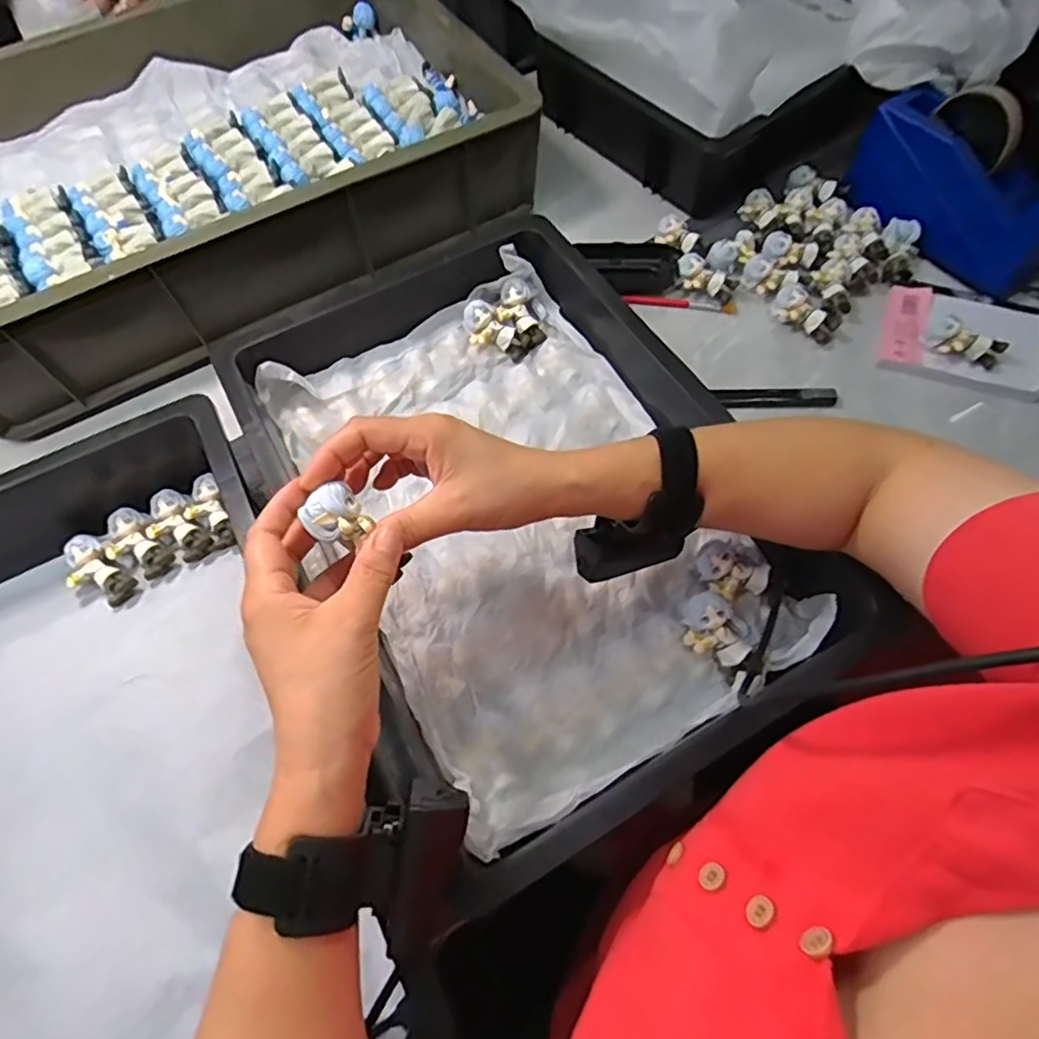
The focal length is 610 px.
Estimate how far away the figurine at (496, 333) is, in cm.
55.6
